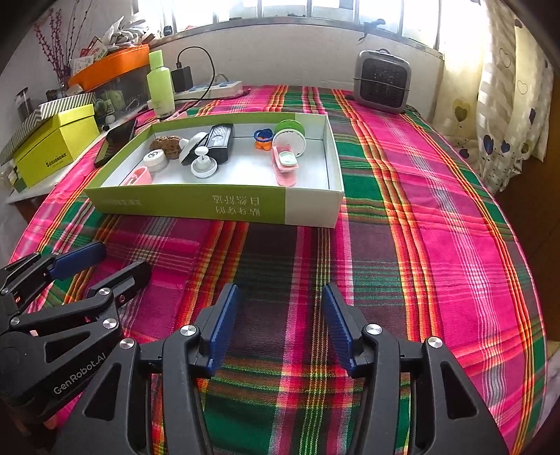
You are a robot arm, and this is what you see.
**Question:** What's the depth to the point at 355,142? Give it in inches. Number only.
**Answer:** 9.8

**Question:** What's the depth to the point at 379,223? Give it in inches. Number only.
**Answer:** 6.3

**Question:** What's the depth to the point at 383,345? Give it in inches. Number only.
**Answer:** 2.5

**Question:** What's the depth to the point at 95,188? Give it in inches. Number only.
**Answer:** 5.7

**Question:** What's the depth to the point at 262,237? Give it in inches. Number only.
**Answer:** 6.0

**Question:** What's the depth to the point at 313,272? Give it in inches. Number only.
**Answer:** 5.3

